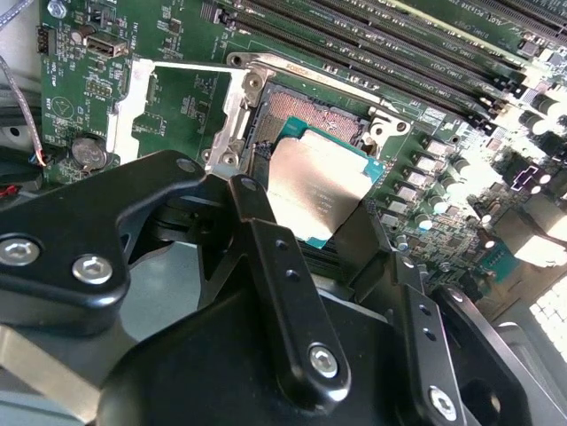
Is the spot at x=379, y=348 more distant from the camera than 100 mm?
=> no
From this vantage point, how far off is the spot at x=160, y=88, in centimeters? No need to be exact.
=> Maybe 19 cm.
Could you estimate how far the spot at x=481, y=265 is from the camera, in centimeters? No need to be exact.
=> Looks like 24 cm.
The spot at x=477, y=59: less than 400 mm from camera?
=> yes
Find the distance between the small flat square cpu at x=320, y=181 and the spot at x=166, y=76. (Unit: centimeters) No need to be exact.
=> Roughly 10 cm in a straight line.
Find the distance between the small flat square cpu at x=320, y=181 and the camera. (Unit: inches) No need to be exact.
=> That's 6 in.
